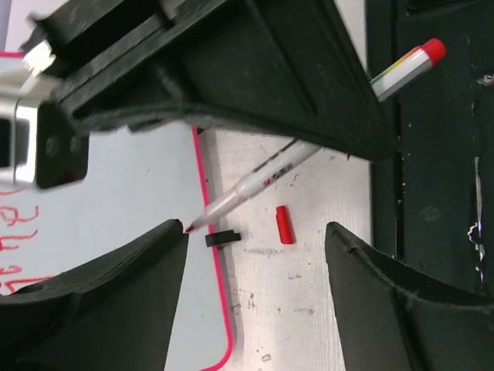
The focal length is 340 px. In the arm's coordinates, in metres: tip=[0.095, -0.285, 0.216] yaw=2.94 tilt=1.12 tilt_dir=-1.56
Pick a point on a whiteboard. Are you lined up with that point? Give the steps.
Whiteboard: at (19, 235)
Where the gripper would land, going straight down: (344, 243)
Error right in the image ~ -0.252 m
Error up in the image ~ 0.003 m
Image right, in the arm's axes = (cos(yaw), sin(yaw)) = (cos(2.94), sin(2.94)) = (-0.980, 0.200)
Image up, in the arm's axes = (-sin(yaw), cos(yaw)) = (-0.200, -0.980)
Move = error right * image right + error up * image up = -0.252 * (-0.980, 0.200) + 0.003 * (-0.200, -0.980) = (0.246, -0.053) m
Target = tip + move = (0.095, -0.285) + (0.246, -0.053) = (0.341, -0.338) m
Length of the move = sqrt(0.246**2 + (-0.053)**2) = 0.252 m
Lined up (within 0.02 m)? 0.252 >= 0.02, so no
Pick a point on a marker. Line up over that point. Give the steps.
Marker: at (426, 54)
Where the gripper would land, going straight down: (344, 243)
Error right in the image ~ 0.075 m
Error up in the image ~ 0.064 m
Image right, in the arm's axes = (cos(yaw), sin(yaw)) = (cos(2.94), sin(2.94)) = (-0.980, 0.200)
Image up, in the arm's axes = (-sin(yaw), cos(yaw)) = (-0.200, -0.980)
Move = error right * image right + error up * image up = 0.075 * (-0.980, 0.200) + 0.064 * (-0.200, -0.980) = (-0.086, -0.048) m
Target = tip + move = (0.095, -0.285) + (-0.086, -0.048) = (0.009, -0.333) m
Length of the move = sqrt((-0.086)**2 + (-0.048)**2) = 0.098 m
Already lined up (within 0.02 m)? 0.098 >= 0.02, so no
